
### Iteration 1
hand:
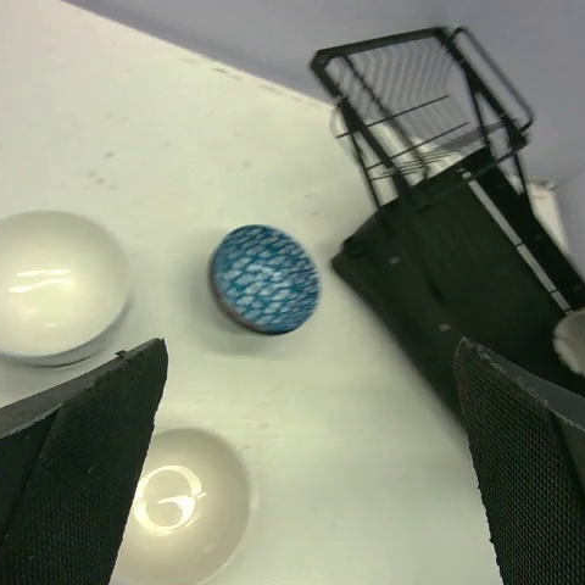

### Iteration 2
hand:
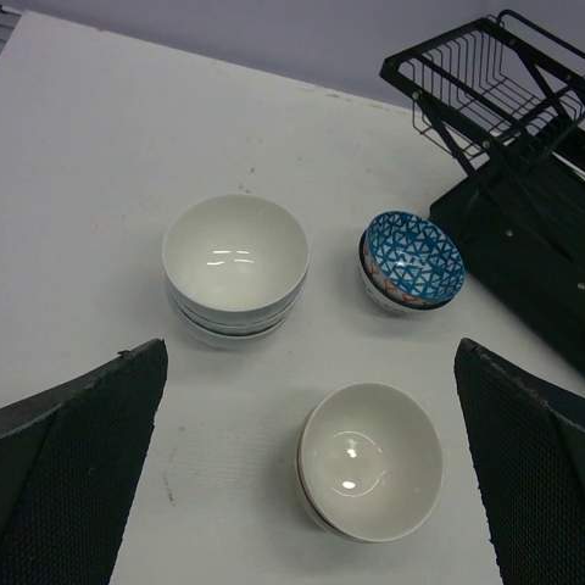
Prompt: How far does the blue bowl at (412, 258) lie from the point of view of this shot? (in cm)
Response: 55.1cm

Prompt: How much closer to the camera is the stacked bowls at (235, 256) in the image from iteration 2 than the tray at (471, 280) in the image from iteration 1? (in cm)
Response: 26.4cm

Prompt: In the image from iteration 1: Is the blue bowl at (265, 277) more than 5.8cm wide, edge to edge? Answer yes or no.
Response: Yes

